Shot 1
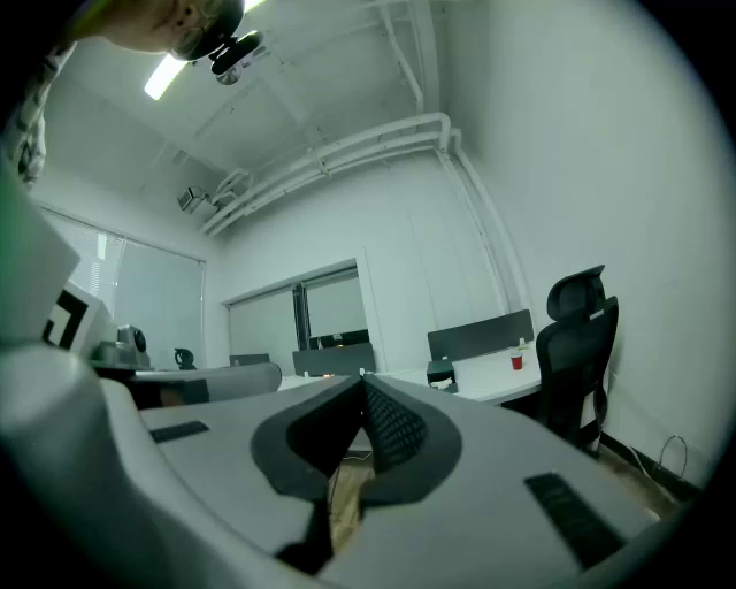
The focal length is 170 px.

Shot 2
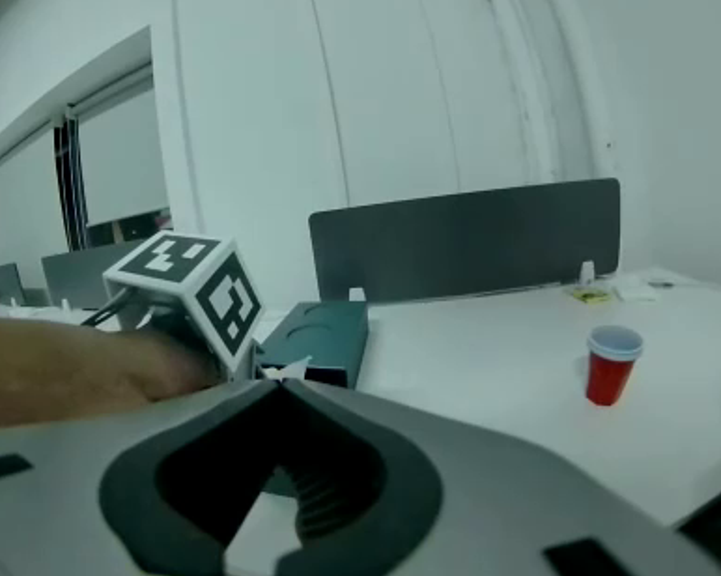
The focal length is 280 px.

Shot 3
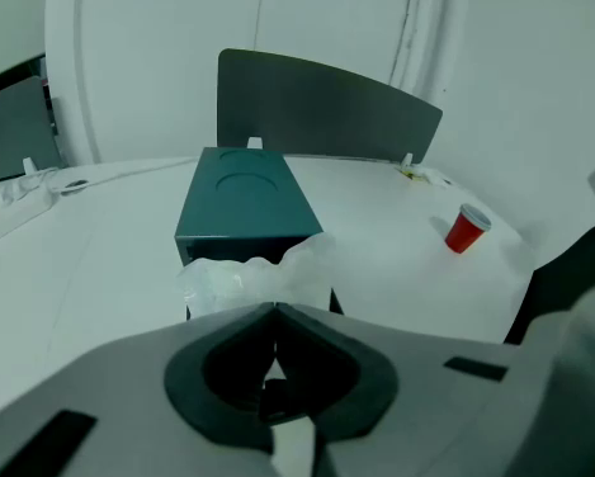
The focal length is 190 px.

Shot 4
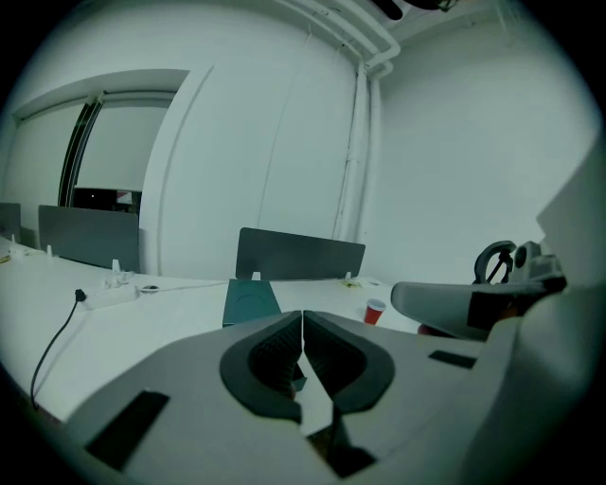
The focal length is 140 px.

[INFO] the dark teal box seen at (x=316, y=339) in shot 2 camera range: 0.45 metres
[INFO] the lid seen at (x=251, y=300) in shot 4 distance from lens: 0.39 metres
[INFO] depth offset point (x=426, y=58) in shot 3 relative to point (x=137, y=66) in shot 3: 0.25 metres
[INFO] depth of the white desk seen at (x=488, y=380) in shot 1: 0.72 metres
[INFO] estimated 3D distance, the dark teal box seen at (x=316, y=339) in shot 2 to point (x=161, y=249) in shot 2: 0.32 metres
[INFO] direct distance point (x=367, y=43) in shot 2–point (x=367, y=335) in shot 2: 0.76 metres
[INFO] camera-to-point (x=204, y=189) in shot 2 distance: 0.73 metres
